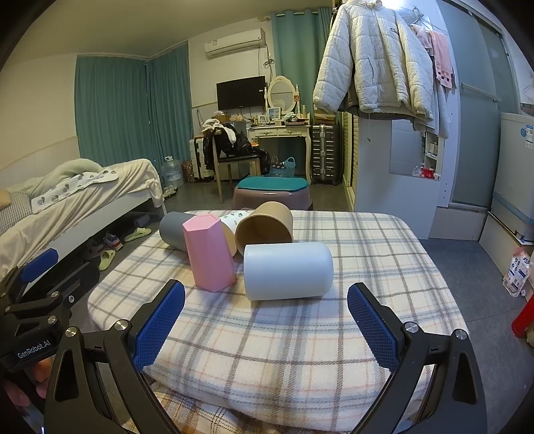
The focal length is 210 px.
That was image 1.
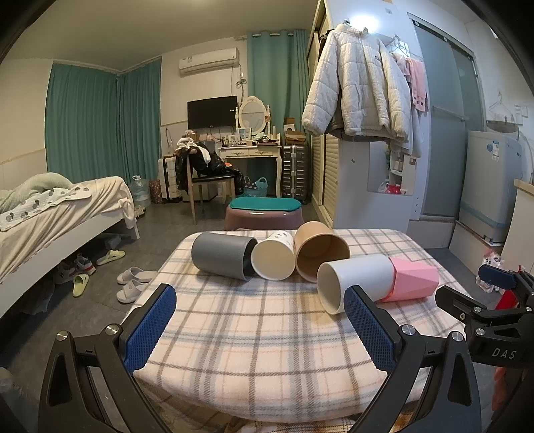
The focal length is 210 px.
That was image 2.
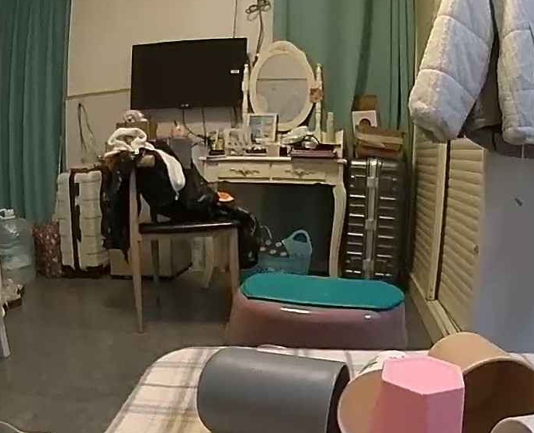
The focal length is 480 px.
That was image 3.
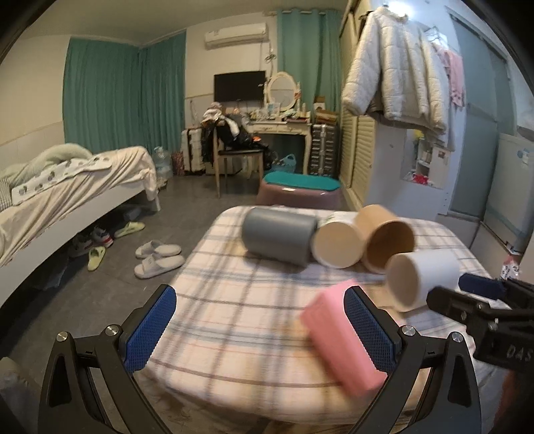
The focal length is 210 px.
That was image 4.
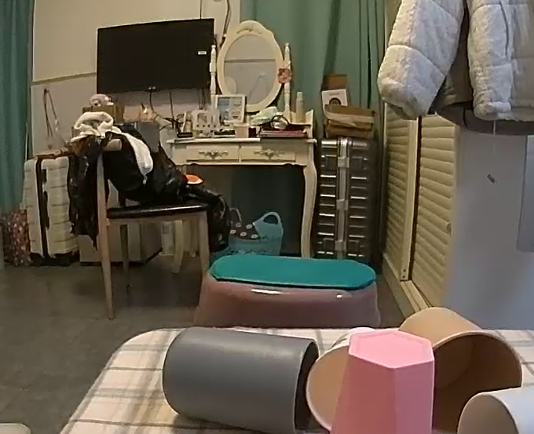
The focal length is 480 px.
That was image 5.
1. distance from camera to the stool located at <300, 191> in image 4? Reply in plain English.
Along the camera's viewing axis, the stool located at <300, 191> in image 4 is 29.1 in out.
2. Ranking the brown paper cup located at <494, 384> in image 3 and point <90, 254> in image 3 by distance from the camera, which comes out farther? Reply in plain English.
Comparing point <90, 254> in image 3 and the brown paper cup located at <494, 384> in image 3, the more distant object is point <90, 254> in image 3.
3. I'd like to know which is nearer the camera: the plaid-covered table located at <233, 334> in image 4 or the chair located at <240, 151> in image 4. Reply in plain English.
The nearer to the camera, of the plaid-covered table located at <233, 334> in image 4 and the chair located at <240, 151> in image 4, is the plaid-covered table.
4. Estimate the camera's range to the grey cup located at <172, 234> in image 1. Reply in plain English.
Along the camera's viewing axis, the grey cup located at <172, 234> in image 1 is 13.6 in out.
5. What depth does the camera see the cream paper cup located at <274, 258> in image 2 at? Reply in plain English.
Relative to the camera, the cream paper cup located at <274, 258> in image 2 sits at a depth of 12.8 in.
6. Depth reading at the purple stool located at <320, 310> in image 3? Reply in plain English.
The camera depth at the purple stool located at <320, 310> in image 3 is 31.8 in.
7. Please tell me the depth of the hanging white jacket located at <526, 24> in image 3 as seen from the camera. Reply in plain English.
Measured from the camera, the hanging white jacket located at <526, 24> in image 3 is 37.9 in away.
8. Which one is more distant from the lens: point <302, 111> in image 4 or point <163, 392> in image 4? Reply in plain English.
Measured from the camera, the farther of point <302, 111> in image 4 and point <163, 392> in image 4 is point <302, 111> in image 4.
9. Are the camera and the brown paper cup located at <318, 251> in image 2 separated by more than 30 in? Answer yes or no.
no
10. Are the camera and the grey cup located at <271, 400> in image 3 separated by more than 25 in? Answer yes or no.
no
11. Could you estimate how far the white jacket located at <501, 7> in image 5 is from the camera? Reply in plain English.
Measured from the camera, the white jacket located at <501, 7> in image 5 is 38.5 in away.
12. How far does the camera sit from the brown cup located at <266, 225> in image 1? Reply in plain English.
As far as I can tell, the brown cup located at <266, 225> in image 1 is 14.2 in from the camera.
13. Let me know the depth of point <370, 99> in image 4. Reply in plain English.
The depth of point <370, 99> in image 4 is 29.6 in.
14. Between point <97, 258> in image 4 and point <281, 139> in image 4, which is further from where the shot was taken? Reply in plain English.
Of point <281, 139> in image 4 and point <97, 258> in image 4, the one with the larger depth is point <281, 139> in image 4.
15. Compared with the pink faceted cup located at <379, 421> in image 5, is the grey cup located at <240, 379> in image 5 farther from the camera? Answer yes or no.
yes
